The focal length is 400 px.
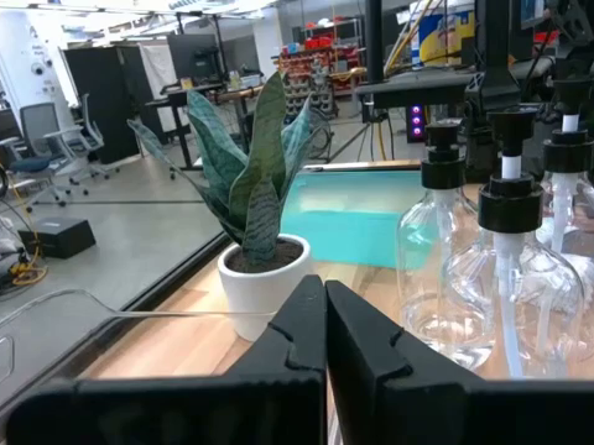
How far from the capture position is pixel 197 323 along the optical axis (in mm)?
479

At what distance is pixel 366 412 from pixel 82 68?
4.946 meters

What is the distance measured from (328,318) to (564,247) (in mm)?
219

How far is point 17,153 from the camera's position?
396.4cm

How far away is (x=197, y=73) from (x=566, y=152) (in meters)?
4.454

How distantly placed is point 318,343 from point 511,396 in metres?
0.037

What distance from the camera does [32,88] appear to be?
4073 millimetres

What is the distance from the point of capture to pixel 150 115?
4.480 metres

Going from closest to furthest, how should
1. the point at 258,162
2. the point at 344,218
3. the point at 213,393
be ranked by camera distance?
the point at 213,393, the point at 258,162, the point at 344,218

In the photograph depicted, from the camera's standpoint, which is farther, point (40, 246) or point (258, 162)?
point (40, 246)

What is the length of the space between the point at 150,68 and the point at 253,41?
3.974 feet

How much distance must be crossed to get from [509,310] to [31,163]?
15.321 feet

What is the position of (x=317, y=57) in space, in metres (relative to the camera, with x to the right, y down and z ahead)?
(0.201, -1.651, 4.015)

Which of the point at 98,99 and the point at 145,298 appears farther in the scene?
the point at 98,99

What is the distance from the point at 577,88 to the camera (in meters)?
0.252

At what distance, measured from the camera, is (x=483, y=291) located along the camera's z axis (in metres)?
0.242

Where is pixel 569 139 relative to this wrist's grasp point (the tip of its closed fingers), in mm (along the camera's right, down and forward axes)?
(151, -69, 126)

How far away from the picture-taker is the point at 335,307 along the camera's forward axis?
0.086 m

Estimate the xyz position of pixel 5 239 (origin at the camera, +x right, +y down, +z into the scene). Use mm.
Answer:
(-2156, 123, 2903)

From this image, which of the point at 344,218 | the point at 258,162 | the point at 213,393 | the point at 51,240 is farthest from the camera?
the point at 51,240

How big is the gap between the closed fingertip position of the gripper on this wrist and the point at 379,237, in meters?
0.383

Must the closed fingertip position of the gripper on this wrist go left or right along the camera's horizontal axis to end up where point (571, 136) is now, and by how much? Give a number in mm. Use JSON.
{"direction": "right", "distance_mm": 152}

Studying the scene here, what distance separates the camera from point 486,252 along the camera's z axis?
0.238m

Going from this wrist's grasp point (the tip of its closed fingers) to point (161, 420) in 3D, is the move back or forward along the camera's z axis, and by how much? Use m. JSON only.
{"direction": "back", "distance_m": 0.074}

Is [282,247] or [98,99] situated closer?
[282,247]

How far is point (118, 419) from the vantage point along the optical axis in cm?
3.6

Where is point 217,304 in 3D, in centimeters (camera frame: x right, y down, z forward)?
(-10.4, 10.7, 52.0)
